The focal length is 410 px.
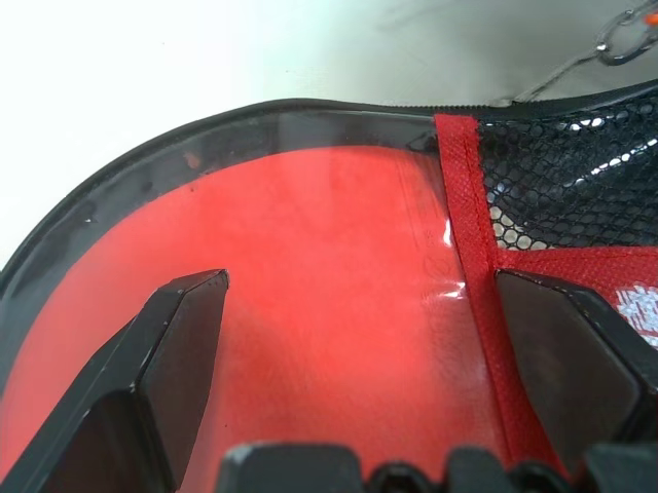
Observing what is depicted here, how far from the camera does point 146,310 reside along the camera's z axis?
0.241 ft

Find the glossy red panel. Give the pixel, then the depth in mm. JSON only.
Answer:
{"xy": [329, 297], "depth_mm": 108}

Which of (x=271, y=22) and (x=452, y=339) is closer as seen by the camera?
(x=452, y=339)

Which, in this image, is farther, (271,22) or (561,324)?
(271,22)

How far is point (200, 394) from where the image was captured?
0.265 ft

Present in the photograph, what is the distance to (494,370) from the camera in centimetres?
9.5

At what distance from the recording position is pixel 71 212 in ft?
0.39

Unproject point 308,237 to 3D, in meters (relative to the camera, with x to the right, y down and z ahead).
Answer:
(-0.006, -0.003, 0.115)

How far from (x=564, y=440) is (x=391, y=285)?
5.0 centimetres

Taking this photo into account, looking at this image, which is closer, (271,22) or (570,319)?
(570,319)

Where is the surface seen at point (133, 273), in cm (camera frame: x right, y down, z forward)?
(-5.5, 0.7, 11.3)

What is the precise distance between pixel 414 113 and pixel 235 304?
0.245ft

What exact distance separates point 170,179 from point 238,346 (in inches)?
2.21

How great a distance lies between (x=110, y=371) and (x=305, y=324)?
0.172ft

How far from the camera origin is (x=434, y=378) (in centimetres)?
9.7

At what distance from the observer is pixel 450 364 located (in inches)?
3.84

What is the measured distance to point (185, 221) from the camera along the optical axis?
119 mm

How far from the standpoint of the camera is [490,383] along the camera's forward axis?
0.309 feet
